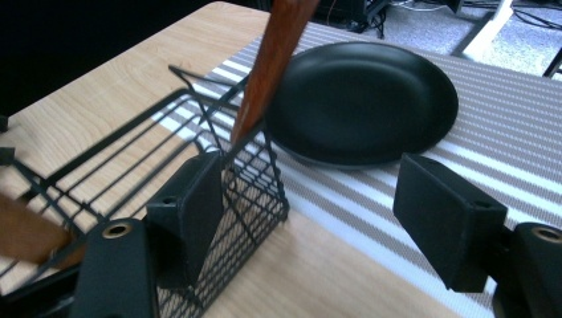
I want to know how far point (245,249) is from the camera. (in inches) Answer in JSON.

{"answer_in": 9.4}

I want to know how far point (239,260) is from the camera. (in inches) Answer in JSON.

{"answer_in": 9.2}

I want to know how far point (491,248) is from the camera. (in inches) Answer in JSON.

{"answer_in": 2.7}

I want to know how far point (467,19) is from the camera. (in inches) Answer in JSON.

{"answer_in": 59.3}

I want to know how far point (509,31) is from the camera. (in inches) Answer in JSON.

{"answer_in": 54.6}

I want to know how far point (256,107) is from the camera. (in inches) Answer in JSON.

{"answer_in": 5.5}

